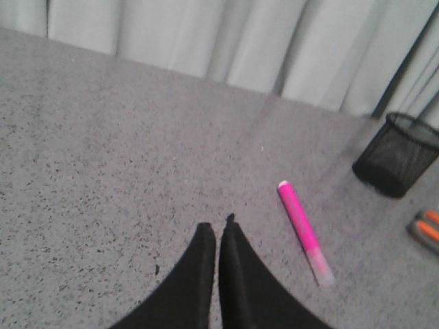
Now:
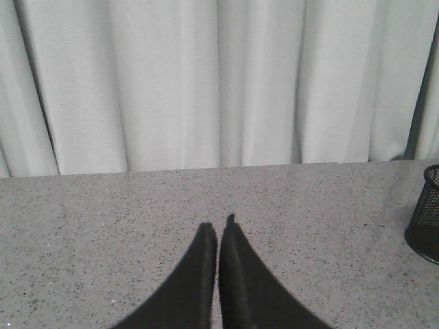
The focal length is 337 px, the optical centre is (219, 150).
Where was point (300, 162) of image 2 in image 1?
[279, 95]
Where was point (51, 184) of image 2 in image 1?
[38, 43]
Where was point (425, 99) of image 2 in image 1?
[406, 69]
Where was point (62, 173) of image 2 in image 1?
[49, 37]
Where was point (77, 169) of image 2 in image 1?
[66, 37]
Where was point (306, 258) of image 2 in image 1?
[266, 162]
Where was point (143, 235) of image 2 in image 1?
[124, 108]
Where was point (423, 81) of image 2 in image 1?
[410, 51]
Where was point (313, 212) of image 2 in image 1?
[281, 133]
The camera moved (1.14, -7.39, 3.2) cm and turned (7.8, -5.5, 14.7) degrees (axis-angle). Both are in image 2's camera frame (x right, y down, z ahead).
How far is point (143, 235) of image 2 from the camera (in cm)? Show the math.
Match in image 1: (124, 108)
Lens distortion: small
Without the rotation = (124, 108) rotated by (-7.8, 5.5, -14.7) degrees = (157, 175)
Parallax in y = 175 - 235 = -60 px
Pixels from centre = 175 - 150 = 25 px
Depth = (focal length * move down - pixels from centre * move ahead) / parallax = (337 * (-7.39) - 25 * 3.2) / (-60) = (-2490.43 - 80) / (-60) = -2570.43 / (-60) = 42.8 cm
